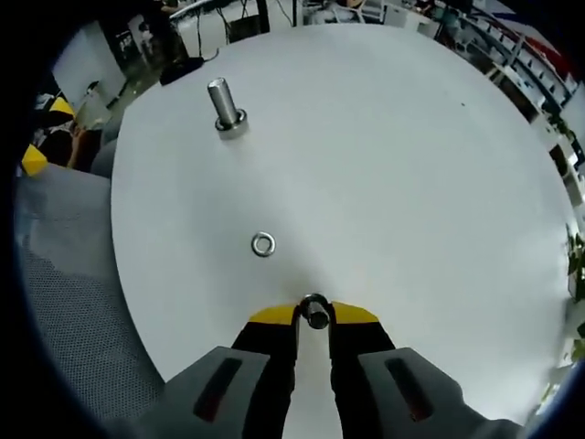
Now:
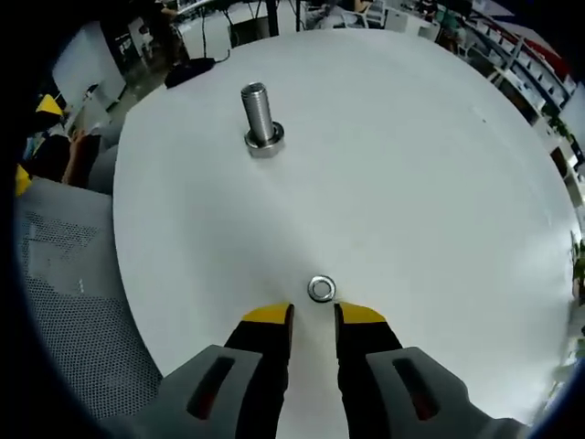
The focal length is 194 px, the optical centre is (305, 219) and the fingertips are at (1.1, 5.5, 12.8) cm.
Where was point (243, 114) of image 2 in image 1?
[211, 104]
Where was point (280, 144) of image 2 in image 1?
[244, 126]
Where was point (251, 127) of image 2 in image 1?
[219, 114]
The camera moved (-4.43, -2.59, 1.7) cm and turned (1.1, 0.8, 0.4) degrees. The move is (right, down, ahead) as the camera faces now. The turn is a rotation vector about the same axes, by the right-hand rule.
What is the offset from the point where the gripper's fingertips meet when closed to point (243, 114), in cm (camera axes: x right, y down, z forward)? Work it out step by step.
In image 1: (211, 104)
Lens distortion: too large to triangulate
Depth by eye ≈ 19.2 cm
Right of the camera ≈ -7.1 cm
Down from the camera ≈ -12.0 cm
Offset = (right, down, depth) - fingertips = (-7.1, -12.0, 19.2) - (1.1, 5.5, 12.8) = (-8.2, -17.5, 6.4) cm
Would closing now pinch that exact spot? no
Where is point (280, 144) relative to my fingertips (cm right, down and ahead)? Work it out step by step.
In image 1: (244, 126)
Lens distortion: too large to triangulate
Depth by eye ≈ 15.8 cm
Right of the camera ≈ -2.2 cm
Down from the camera ≈ -6.5 cm
Offset = (right, down, depth) - fingertips = (-2.2, -6.5, 15.8) - (1.1, 5.5, 12.8) = (-3.3, -12.0, 3.0) cm
Would closing now pinch that exact spot? no
